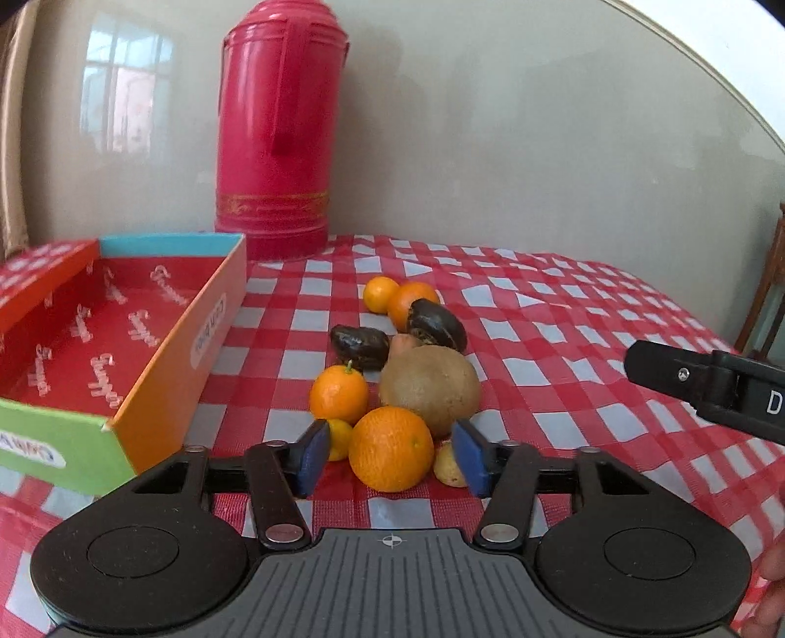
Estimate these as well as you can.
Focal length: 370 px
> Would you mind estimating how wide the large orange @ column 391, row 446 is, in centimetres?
My estimate is 3.8 cm.
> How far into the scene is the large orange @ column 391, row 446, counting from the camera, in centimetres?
About 15.0 cm from the camera.
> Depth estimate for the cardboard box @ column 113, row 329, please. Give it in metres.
It's about 0.239 m away.
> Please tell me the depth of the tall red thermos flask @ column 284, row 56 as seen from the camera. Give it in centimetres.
The camera is 25.8 cm from the tall red thermos flask @ column 284, row 56.
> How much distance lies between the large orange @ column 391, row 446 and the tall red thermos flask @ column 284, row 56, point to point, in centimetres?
Around 34.3 cm.
